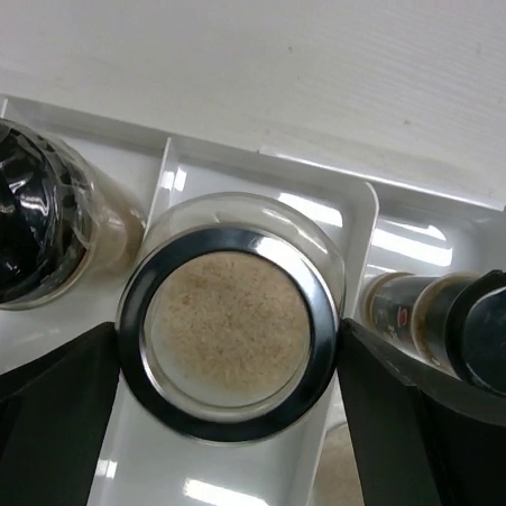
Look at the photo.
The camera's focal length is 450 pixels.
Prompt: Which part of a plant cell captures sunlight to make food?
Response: The chloroplast

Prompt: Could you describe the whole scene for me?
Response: Two dark gripper fingers are on either side of a clear jar with a shiny metal rim, and something pale brown and grainy is visible through its top. Below it is a white tray split into compartments, with a black-lidded container on the left and a small dark-capped bottle lying on the right. A pale, whitish surface runs along the top of the view.

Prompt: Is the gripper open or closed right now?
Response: Open, around the jar

Prompt: lateral offset of the dark-capped bottle at x=505, y=331 from the gripper fingers? Answer in a sentence.
Response: I need to move sideways to line up with the dark-capped bottle at x=505, y=331, and the move is 8.6 centimetres right.

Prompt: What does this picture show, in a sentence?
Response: It shows a gripper around a metal-rimmed clear jar with light brown contents, above a white divided tray that holds other containers.

